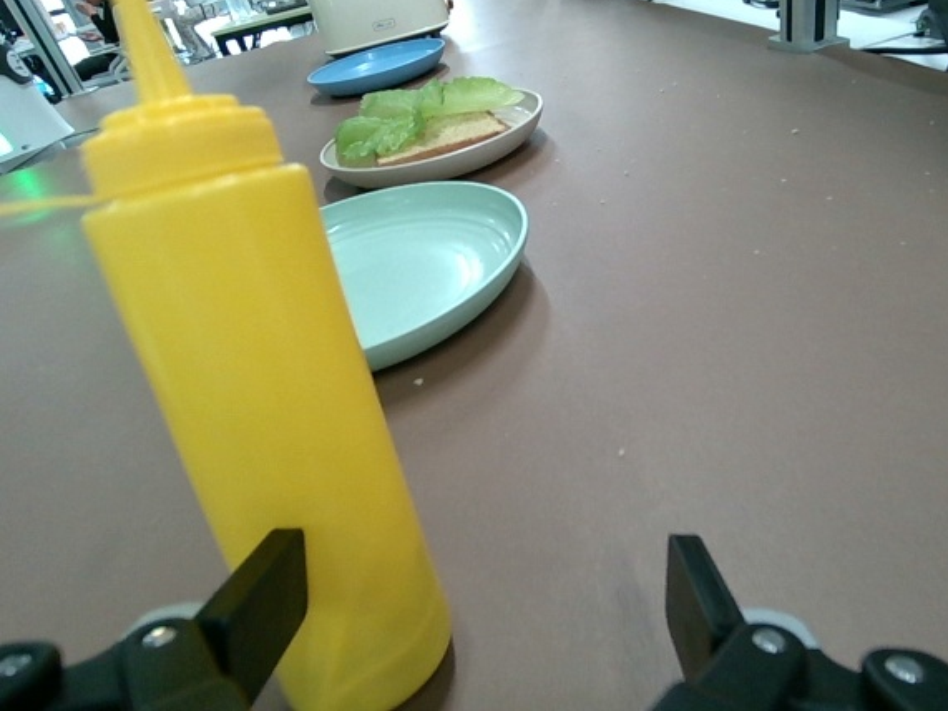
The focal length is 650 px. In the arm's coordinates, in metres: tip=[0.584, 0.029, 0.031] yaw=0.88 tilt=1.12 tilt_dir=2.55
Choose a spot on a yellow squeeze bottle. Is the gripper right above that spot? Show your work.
Yellow squeeze bottle: pixel (208, 241)
Where the gripper would land: (526, 634)
Offset right in the picture: about -0.034 m
Offset up in the picture: about 0.008 m
Picture right, in the arm's axes = (cos(yaw), sin(yaw)) = (cos(0.88), sin(0.88)) = (0.637, 0.771)
Picture up, in the arm's axes = (-sin(yaw), cos(yaw)) = (-0.771, 0.637)
Move = offset right * picture right + offset up * picture up = -0.034 * (0.637, 0.771) + 0.008 * (-0.771, 0.637) = (-0.028, -0.021) m
Goal = tip + move = (0.584, 0.029) + (-0.028, -0.021) = (0.556, 0.008) m
Length of the move = sqrt((-0.028)^2 + (-0.021)^2) = 0.035 m
Lined up (within 0.02 m)? 0.035 >= 0.02, so no
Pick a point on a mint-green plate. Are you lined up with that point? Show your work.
Mint-green plate: pixel (425, 253)
Where the gripper would land: (526, 634)
Offset right in the picture: about -0.062 m
Offset up in the picture: about 0.251 m
Picture right, in the arm's axes = (cos(yaw), sin(yaw)) = (cos(0.88), sin(0.88)) = (0.637, 0.771)
Picture up, in the arm's axes = (-sin(yaw), cos(yaw)) = (-0.771, 0.637)
Move = offset right * picture right + offset up * picture up = -0.062 * (0.637, 0.771) + 0.251 * (-0.771, 0.637) = (-0.233, 0.112) m
Goal = tip + move = (0.584, 0.029) + (-0.233, 0.112) = (0.351, 0.141) m
Length of the move = sqrt((-0.233)^2 + 0.112^2) = 0.259 m
Lined up (within 0.02 m)? 0.259 >= 0.02, so no
